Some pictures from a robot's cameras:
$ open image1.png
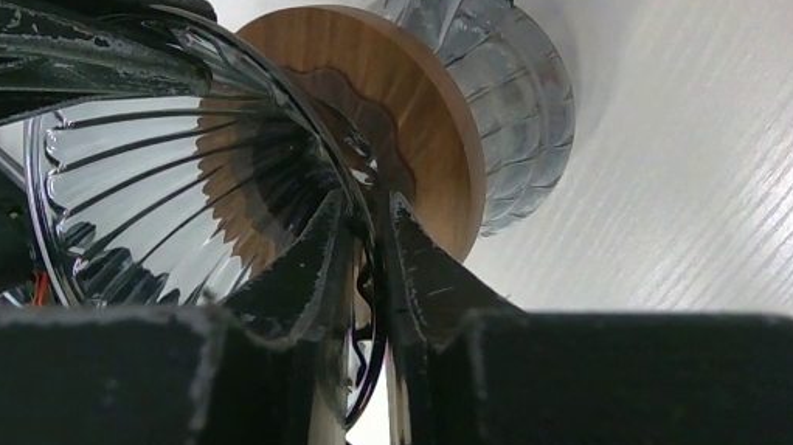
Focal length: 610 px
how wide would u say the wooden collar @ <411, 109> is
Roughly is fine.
3 centimeters or so.
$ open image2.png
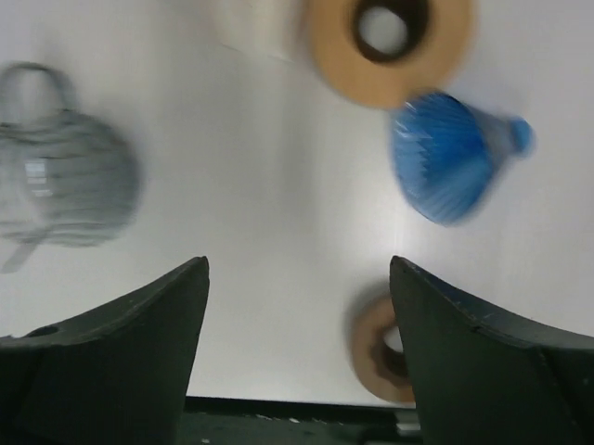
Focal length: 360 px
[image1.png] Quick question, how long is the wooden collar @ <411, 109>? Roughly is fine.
It's 7 centimeters long.
